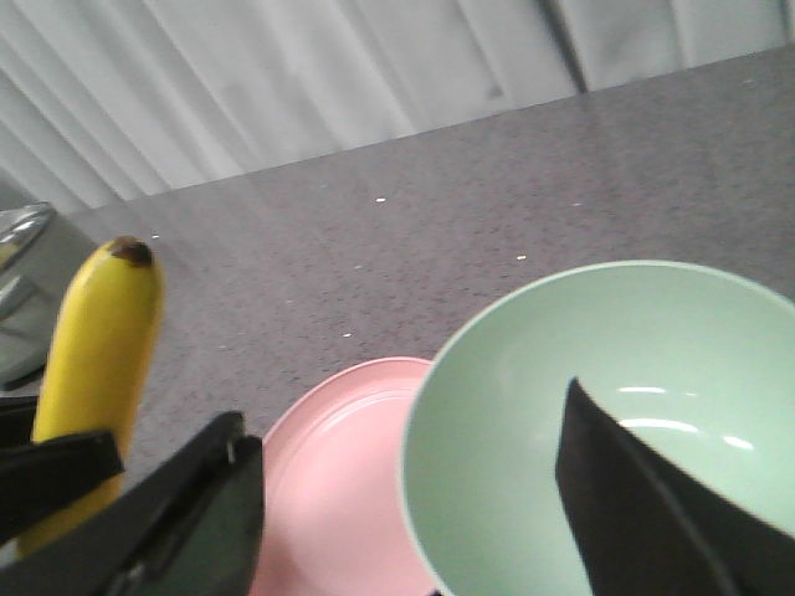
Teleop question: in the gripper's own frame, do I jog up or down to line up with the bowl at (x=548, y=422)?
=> Down.
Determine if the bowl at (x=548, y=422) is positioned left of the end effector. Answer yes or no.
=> No.
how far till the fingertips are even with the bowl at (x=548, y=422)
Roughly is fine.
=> 22 cm.
